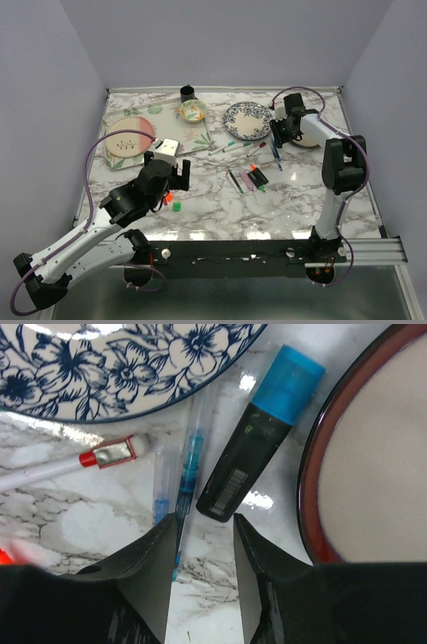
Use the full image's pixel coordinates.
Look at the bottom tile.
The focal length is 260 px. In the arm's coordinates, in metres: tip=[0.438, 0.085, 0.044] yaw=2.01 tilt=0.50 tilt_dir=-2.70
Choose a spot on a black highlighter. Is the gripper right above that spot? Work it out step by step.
Black highlighter: pixel (244, 464)
Spot straight below the gripper: (205, 507)
Offset right in the picture ≈ 0.023 m
Offset up in the picture ≈ 0.029 m
Picture right, in the arm's axes = (cos(yaw), sin(yaw)) = (cos(2.01), sin(2.01)) = (-0.425, 0.905)
Picture up, in the arm's axes = (-sin(yaw), cos(yaw)) = (-0.905, -0.425)
Move = offset right × picture right + offset up × picture up = 0.023 × (-0.425, 0.905) + 0.029 × (-0.905, -0.425) = (-0.036, 0.008) m
New position = tip + move = (0.438, 0.085) + (-0.036, 0.008) = (0.402, 0.093) m
Length of the move = √((-0.036)² + 0.008²) = 0.037 m
Lined up (within 0.02 m)? 0.037 ≥ 0.02, so no
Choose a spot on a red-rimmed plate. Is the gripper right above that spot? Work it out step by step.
Red-rimmed plate: pixel (333, 457)
Spot straight below the gripper: (205, 507)
Offset right in the picture ≈ 0.074 m
Offset up in the picture ≈ 0.031 m
Picture right, in the arm's axes = (cos(yaw), sin(yaw)) = (cos(2.01), sin(2.01)) = (-0.425, 0.905)
Picture up, in the arm's axes = (-sin(yaw), cos(yaw)) = (-0.905, -0.425)
Move = offset right × picture right + offset up × picture up = 0.074 × (-0.425, 0.905) + 0.031 × (-0.905, -0.425) = (-0.060, 0.054) m
New position = tip + move = (0.438, 0.085) + (-0.060, 0.054) = (0.378, 0.139) m
Length of the move = √((-0.060)² + 0.054²) = 0.081 m
Lined up (within 0.02 m)? 0.081 ≥ 0.02, so no
